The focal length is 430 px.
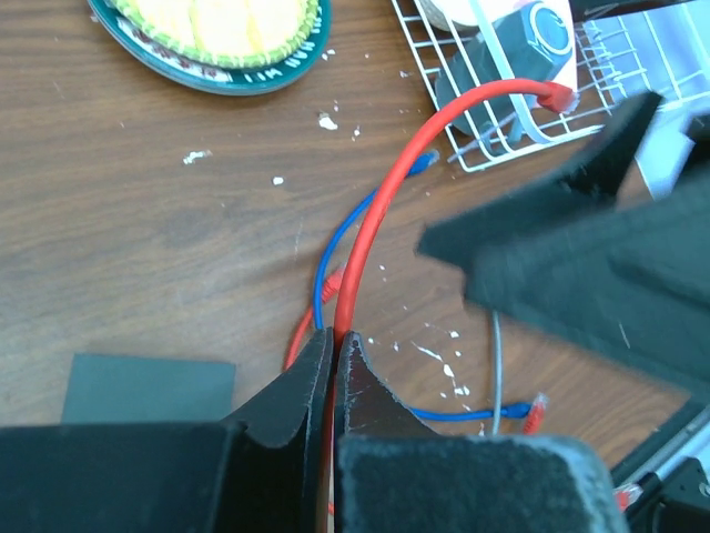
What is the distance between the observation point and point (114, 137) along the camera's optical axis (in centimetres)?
32.5

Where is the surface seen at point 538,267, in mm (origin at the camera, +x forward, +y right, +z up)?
(104, 43, 1)

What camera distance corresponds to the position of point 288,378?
100 mm

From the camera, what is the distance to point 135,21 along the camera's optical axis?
31.4cm

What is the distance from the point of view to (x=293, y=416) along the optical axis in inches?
3.08

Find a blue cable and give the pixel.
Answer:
(331, 245)

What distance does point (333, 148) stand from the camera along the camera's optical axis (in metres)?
0.403

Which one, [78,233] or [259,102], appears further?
[259,102]

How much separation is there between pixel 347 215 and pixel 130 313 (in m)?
0.194

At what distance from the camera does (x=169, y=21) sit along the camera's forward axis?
331 millimetres

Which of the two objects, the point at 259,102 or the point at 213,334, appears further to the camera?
the point at 259,102

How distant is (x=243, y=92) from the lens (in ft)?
1.160

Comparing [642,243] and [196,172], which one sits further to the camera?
[196,172]

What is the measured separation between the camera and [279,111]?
1.271ft

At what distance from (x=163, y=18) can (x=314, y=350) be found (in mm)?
331

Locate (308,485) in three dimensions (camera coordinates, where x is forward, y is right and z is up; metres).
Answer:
(0.066, -0.008, -0.033)

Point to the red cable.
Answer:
(455,106)

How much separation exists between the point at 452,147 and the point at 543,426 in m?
0.309

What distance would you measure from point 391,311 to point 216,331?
15.3cm
